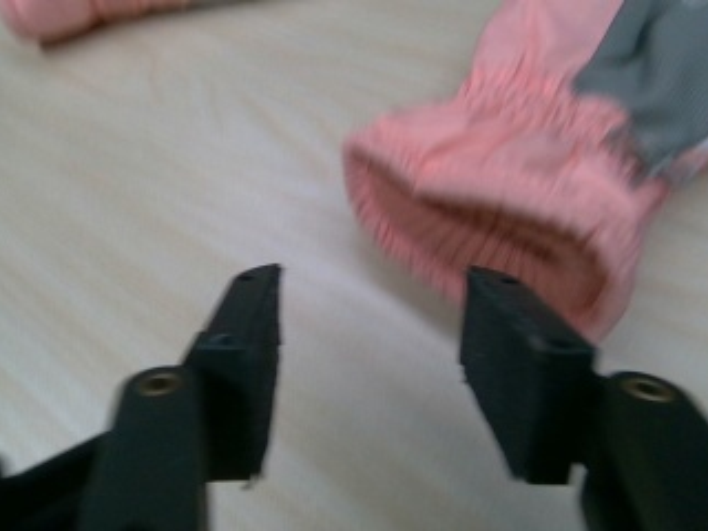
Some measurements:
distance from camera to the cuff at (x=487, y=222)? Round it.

About 15 cm.

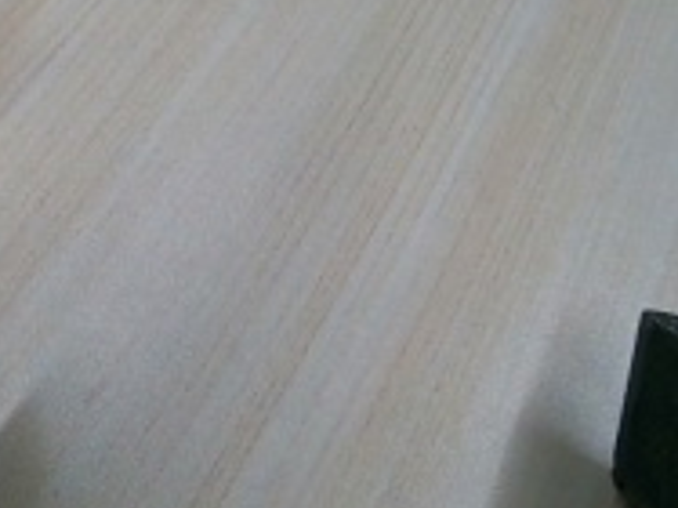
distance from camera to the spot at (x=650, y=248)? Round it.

About 13 cm.

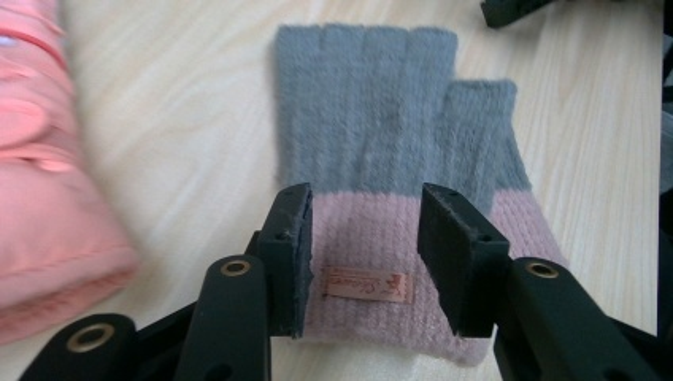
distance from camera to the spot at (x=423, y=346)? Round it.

About 13 cm.

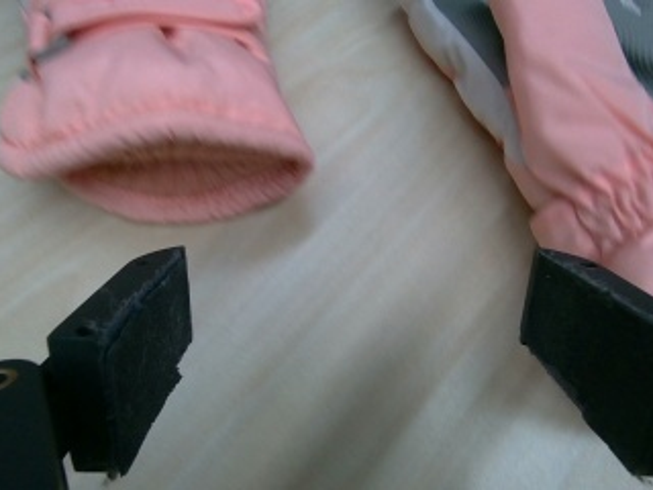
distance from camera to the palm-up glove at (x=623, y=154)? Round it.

About 13 cm.

